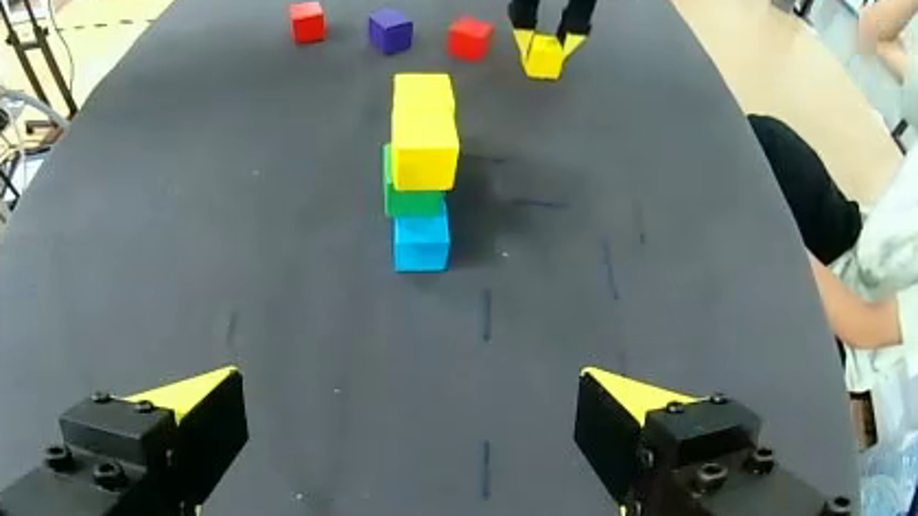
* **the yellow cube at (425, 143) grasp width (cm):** 3.0
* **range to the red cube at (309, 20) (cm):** 40.3
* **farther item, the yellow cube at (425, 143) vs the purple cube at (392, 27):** purple cube
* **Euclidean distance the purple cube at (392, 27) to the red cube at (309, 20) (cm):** 8.4
